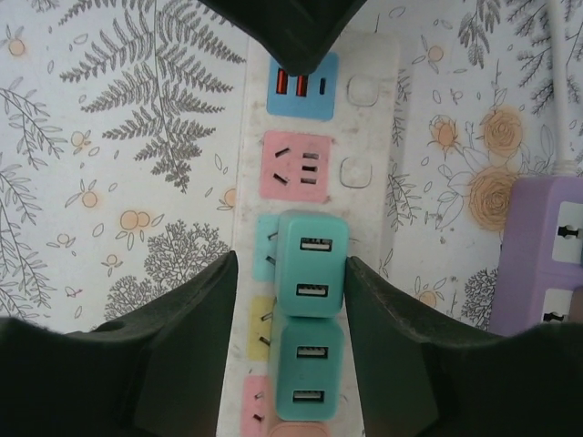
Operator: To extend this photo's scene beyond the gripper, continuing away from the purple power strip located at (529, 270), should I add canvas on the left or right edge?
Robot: left
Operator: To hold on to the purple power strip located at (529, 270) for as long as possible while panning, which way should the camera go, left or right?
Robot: right
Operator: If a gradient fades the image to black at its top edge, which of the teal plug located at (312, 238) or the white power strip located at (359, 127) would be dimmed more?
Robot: the white power strip
